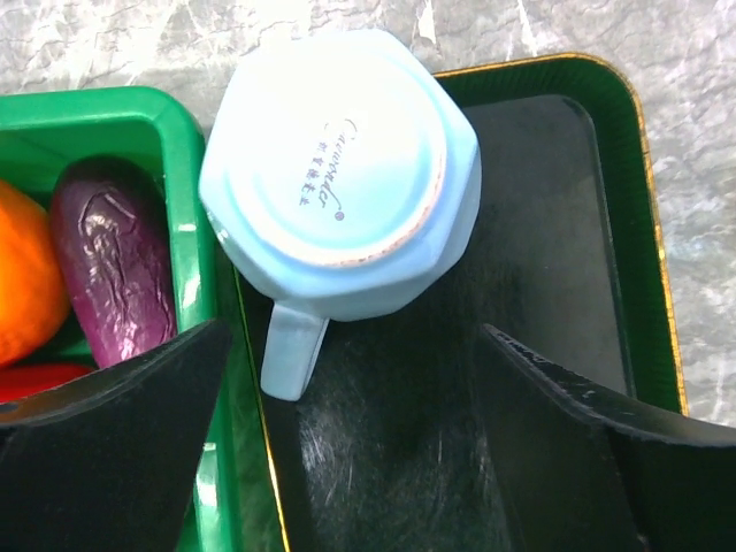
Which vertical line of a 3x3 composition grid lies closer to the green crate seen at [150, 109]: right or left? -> left
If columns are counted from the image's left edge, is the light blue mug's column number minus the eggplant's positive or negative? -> positive
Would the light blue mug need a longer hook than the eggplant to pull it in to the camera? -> no
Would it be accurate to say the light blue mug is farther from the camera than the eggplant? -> no
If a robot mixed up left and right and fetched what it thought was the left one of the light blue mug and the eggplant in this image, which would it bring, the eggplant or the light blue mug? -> the light blue mug
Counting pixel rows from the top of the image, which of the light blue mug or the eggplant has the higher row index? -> the eggplant
